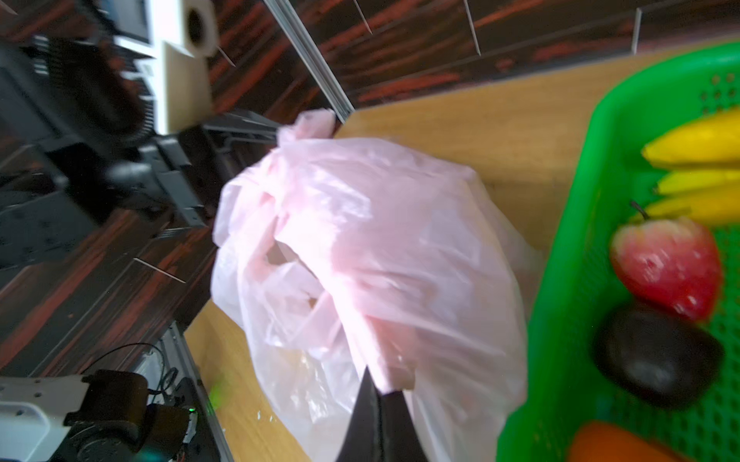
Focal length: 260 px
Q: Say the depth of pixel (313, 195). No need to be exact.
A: That's 12 centimeters.
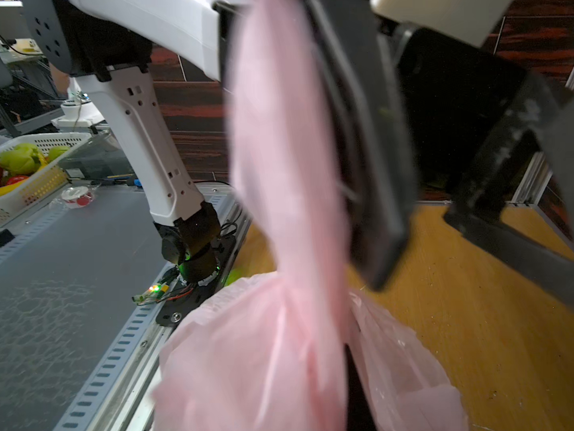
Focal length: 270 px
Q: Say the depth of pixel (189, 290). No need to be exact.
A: That's 52 centimeters.
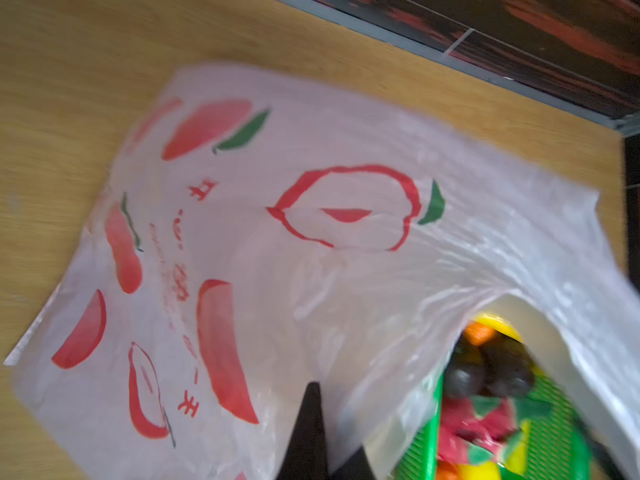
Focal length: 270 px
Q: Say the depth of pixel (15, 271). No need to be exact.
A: That's 26 centimeters.
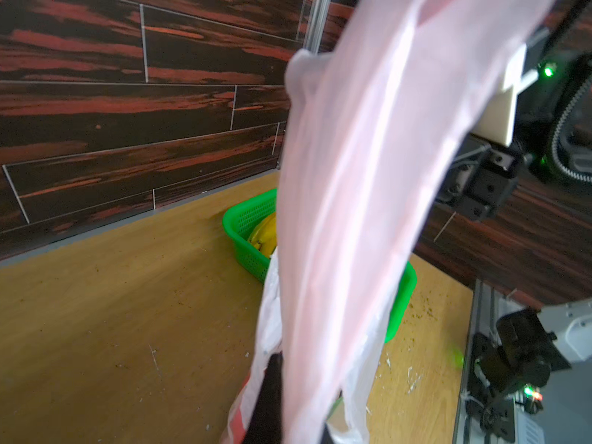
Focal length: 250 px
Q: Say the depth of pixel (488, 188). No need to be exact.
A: That's 25 centimeters.
